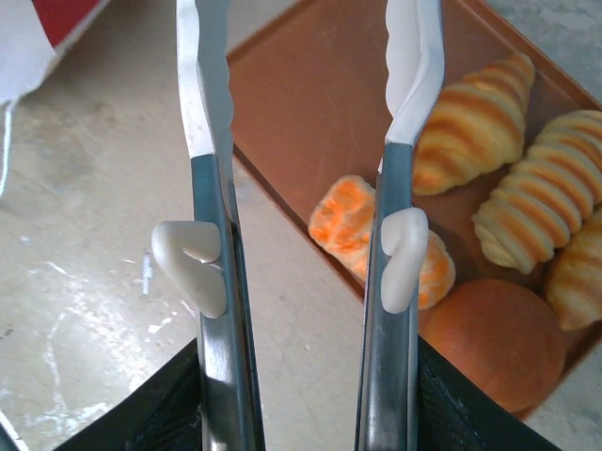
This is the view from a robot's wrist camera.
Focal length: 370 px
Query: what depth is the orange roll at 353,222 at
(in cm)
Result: 26.2 cm
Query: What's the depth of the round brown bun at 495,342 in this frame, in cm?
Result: 24.2 cm
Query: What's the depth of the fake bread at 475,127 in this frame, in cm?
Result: 27.6 cm
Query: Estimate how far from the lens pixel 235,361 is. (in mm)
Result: 75 mm
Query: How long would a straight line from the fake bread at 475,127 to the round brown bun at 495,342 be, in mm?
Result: 155 mm
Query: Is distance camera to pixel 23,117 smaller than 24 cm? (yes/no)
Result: no
